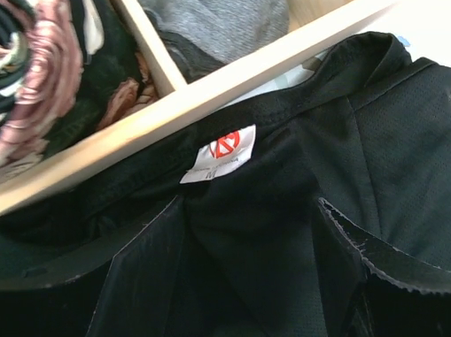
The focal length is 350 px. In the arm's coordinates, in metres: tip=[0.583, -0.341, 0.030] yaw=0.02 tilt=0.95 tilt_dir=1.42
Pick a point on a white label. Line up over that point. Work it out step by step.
White label: pixel (229, 152)
Spot straight below the gripper: (247, 203)
Offset right in the picture ~ -0.009 m
Offset up in the picture ~ 0.021 m
Picture right, in the arm's axes = (cos(yaw), sin(yaw)) = (cos(0.02), sin(0.02)) = (1.000, 0.020)
Picture up, in the arm's axes = (-sin(yaw), cos(yaw)) = (-0.020, 1.000)
Move = offset right * picture right + offset up * picture up = -0.009 * (1.000, 0.020) + 0.021 * (-0.020, 1.000) = (-0.009, 0.021) m
Target = tip + move = (0.583, -0.341) + (-0.009, 0.021) = (0.574, -0.320) m
Length of the move = sqrt((-0.009)**2 + 0.021**2) = 0.023 m
Lined up already (within 0.02 m)? 0.023 >= 0.02, so no
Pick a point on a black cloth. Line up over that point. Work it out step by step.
Black cloth: pixel (368, 139)
Spot straight below the gripper: (247, 203)
Offset right in the picture ~ 0.054 m
Offset up in the picture ~ 0.029 m
Picture right, in the arm's axes = (cos(yaw), sin(yaw)) = (cos(0.02), sin(0.02)) = (1.000, 0.020)
Picture up, in the arm's axes = (-sin(yaw), cos(yaw)) = (-0.020, 1.000)
Move = offset right * picture right + offset up * picture up = 0.054 * (1.000, 0.020) + 0.029 * (-0.020, 1.000) = (0.053, 0.030) m
Target = tip + move = (0.583, -0.341) + (0.053, 0.030) = (0.636, -0.311) m
Length of the move = sqrt(0.053**2 + 0.030**2) = 0.061 m
Lined up already (within 0.02 m)? 0.061 >= 0.02, so no
